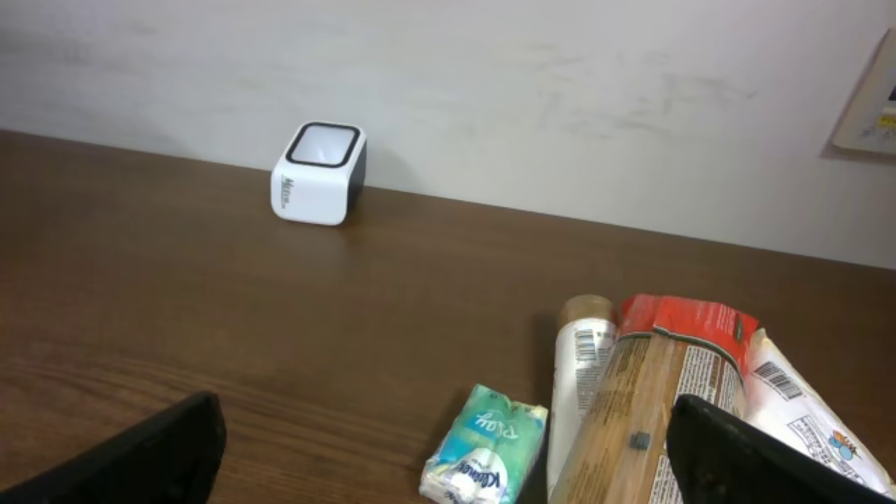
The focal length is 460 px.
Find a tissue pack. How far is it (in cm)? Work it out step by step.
Location: (482, 447)
Endpoints: (447, 433), (528, 474)
Apparent size = sqrt((528 - 447)**2 + (474 - 433)**2) = 91 px
Physical size ~ 5.0 cm
Depth = focal length * physical size / apparent size = 460 * 5.0 / 91 = 25.3 cm
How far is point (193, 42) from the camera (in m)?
0.604
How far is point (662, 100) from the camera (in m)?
0.539
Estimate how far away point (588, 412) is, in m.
0.254
